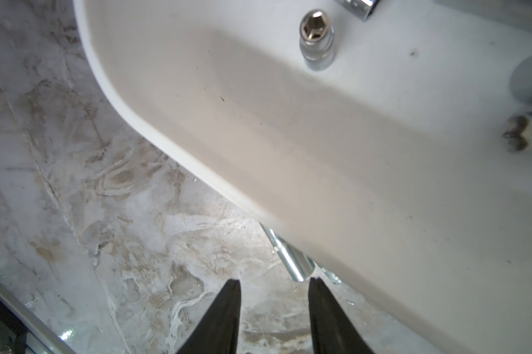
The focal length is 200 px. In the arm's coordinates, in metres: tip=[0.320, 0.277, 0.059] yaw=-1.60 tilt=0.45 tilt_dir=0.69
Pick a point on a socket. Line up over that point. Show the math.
Socket: at (287, 256)
Where the gripper would land: (290, 258)
Gap right in the picture ≈ -0.001 m
Gap up in the picture ≈ 0.002 m
Picture right, in the arm's axes = (cos(yaw), sin(yaw)) = (cos(-1.60), sin(-1.60)) = (-0.029, -1.000)
Picture up, in the arm's axes = (-sin(yaw), cos(yaw)) = (1.000, -0.029)
Move = gap right * picture right + gap up * picture up = -0.001 * (-0.029, -1.000) + 0.002 * (1.000, -0.029) = (0.002, 0.001) m
Goal = tip + move = (0.320, 0.277) + (0.002, 0.001) = (0.322, 0.278) m
Distance to move = sqrt(0.002^2 + 0.001^2) = 0.002 m
Lined up to begin with (within 0.02 m)? 0.002 < 0.02, so yes
